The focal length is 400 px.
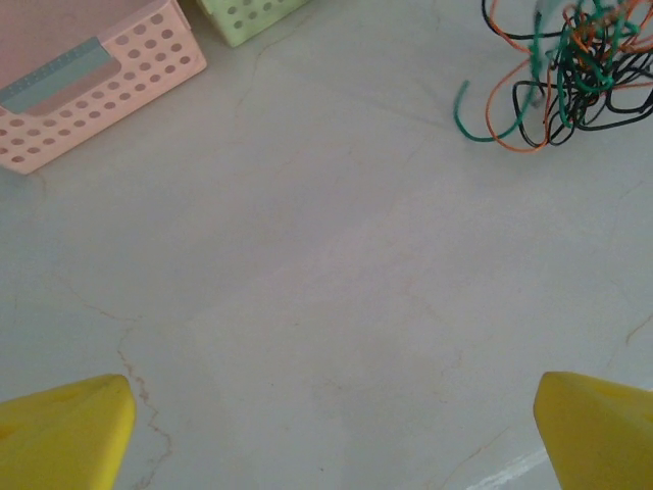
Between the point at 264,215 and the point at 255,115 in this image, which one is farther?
the point at 255,115

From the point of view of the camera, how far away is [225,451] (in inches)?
10.71

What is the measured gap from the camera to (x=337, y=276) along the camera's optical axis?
0.294 meters

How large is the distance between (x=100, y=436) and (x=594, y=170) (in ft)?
1.091

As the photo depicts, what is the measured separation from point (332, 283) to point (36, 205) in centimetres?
26.7

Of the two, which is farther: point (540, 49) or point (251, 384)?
point (540, 49)

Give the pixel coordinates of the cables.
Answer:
(561, 77)

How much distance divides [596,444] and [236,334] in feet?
0.816

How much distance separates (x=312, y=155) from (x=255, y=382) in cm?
17.7

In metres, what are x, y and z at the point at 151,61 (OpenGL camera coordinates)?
(-0.139, 0.144, -0.314)

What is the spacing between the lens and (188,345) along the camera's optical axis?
0.295 m

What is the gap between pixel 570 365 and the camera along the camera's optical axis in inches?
10.19

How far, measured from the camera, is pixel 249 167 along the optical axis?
12.84 inches

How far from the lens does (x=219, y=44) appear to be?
1.189ft

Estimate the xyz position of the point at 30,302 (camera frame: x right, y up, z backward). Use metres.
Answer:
(-0.240, -0.047, -0.320)

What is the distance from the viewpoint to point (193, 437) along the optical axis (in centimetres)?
27.7

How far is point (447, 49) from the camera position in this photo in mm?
332

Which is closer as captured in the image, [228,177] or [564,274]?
[564,274]
